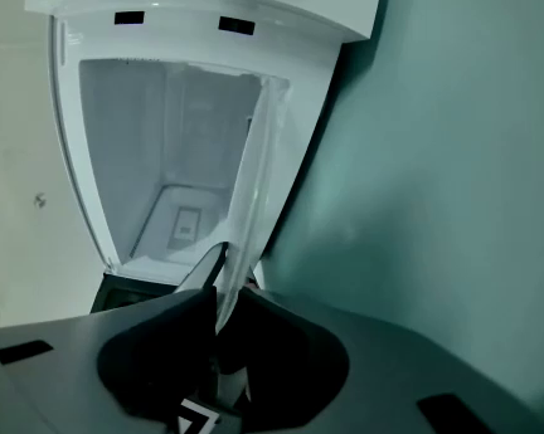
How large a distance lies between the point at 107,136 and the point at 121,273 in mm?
205

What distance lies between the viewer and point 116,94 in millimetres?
136

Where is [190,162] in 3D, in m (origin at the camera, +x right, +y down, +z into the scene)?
(-0.192, -0.129, 0.414)

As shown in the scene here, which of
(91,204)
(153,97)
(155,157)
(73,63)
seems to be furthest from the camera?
(155,157)

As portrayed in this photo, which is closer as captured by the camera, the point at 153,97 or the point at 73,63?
the point at 73,63

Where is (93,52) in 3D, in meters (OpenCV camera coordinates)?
(-0.121, -0.118, 0.068)

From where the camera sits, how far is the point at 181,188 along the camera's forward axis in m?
0.432

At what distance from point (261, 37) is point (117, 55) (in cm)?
10.4

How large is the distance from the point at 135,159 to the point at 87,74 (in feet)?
0.545

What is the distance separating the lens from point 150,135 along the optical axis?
277mm

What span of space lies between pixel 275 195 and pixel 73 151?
0.666 ft

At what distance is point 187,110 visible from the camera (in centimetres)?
33.3

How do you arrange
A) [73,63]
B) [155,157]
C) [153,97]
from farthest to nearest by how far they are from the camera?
[155,157], [153,97], [73,63]

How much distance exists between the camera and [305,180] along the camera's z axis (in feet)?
0.665

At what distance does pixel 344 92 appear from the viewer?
14.4 cm

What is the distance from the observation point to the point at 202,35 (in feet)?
0.291

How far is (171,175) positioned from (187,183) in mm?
43

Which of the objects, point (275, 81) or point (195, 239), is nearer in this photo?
point (275, 81)

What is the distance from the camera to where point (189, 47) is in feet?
0.300

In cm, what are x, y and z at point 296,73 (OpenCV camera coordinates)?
(2.3, -10.5, 12.1)

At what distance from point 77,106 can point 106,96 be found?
42mm

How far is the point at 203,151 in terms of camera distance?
405 millimetres

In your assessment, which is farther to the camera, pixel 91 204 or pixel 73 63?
pixel 91 204
